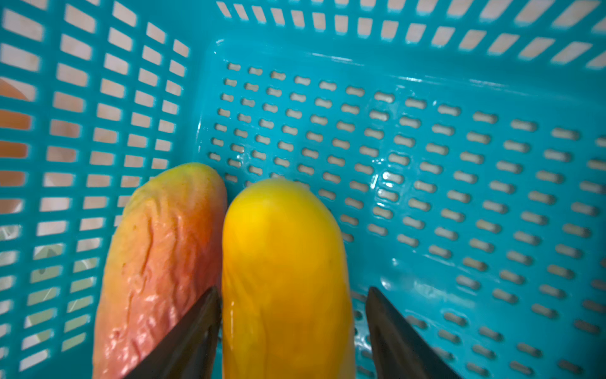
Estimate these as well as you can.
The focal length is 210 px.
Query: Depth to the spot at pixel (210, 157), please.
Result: 13.8 centimeters
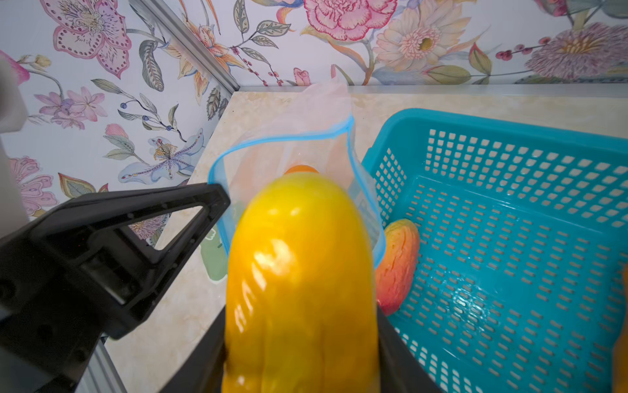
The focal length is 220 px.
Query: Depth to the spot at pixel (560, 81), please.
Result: 31.2 centimeters
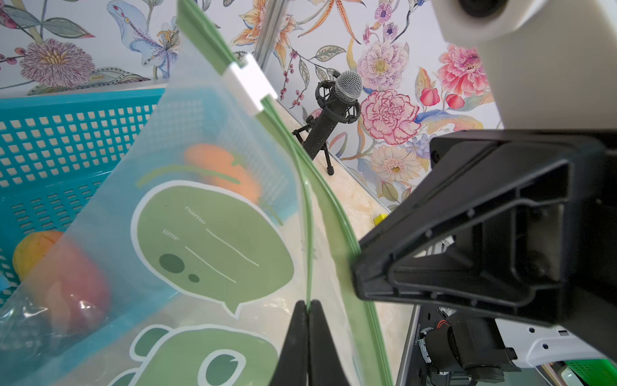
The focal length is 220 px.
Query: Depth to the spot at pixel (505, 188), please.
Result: 7.5 centimeters
